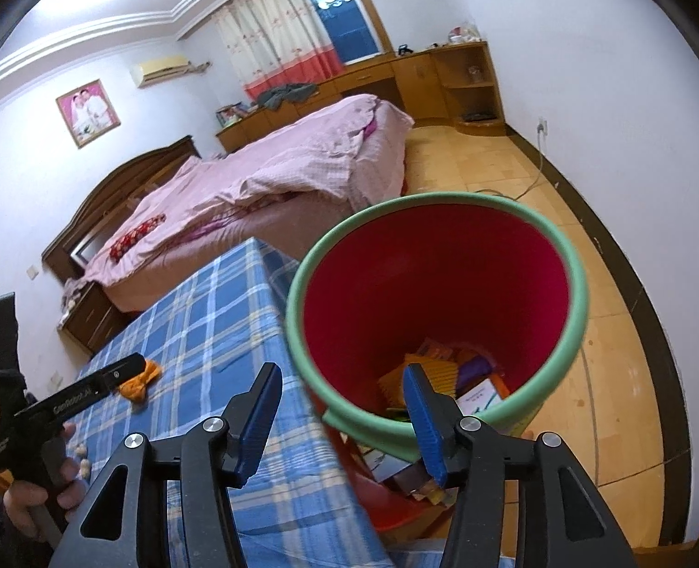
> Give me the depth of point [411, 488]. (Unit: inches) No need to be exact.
12
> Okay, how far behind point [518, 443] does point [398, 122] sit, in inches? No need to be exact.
69
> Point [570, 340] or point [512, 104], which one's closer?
point [570, 340]
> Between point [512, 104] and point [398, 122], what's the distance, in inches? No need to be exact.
33
